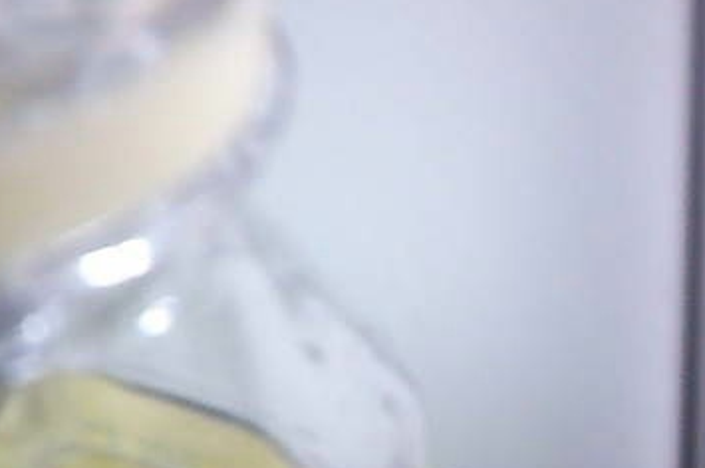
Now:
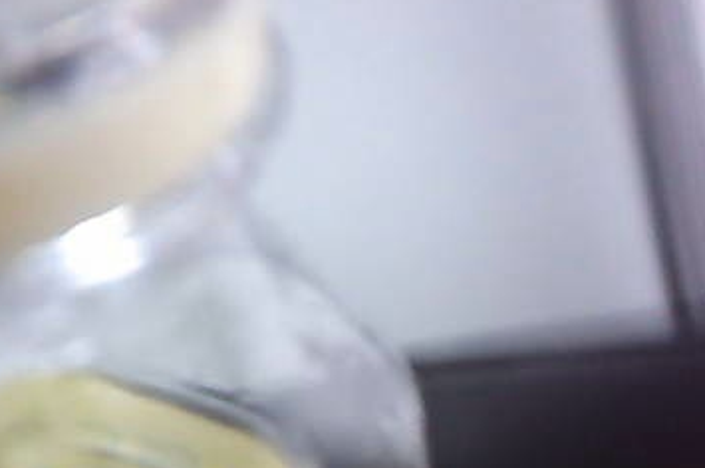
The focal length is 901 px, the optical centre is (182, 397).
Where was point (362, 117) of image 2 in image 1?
[445, 238]
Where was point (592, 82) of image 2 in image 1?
[656, 262]
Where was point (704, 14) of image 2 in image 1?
out of view
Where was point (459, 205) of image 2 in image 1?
[513, 340]
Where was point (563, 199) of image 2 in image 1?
[605, 359]
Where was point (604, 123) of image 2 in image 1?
[658, 302]
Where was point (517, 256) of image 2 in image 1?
[553, 400]
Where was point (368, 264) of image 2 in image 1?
[419, 372]
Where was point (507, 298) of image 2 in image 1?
[535, 435]
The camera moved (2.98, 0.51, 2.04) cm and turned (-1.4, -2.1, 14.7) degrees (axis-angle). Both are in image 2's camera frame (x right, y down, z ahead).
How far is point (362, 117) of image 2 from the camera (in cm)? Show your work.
In image 1: (445, 238)
Lens distortion: small
Without the rotation = (445, 238) rotated by (1.4, 2.1, -14.7) degrees = (430, 147)
Parallax in x = 430 - 362 = 68 px
Pixels from centre = 430 - 182 = 248 px
Depth = (focal length * move right - pixels from centre * move ahead) / parallax = (901 * 2.98 - 248 * 2.04) / 68 = (2684.98 - 505.92) / 68 = 2179.06 / 68 = 32.0 cm
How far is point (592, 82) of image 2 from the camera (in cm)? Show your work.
In image 1: (656, 262)
Lens distortion: small
Without the rotation = (656, 262) rotated by (1.4, 2.1, -14.7) degrees = (647, 113)
Parallax in x = 647 - 592 = 55 px
Pixels from centre = 647 - 182 = 465 px
Depth = (focal length * move right - pixels from centre * move ahead) / parallax = (901 * 2.98 - 465 * 2.04) / 55 = (2684.98 - 948.6) / 55 = 1736.38 / 55 = 31.6 cm
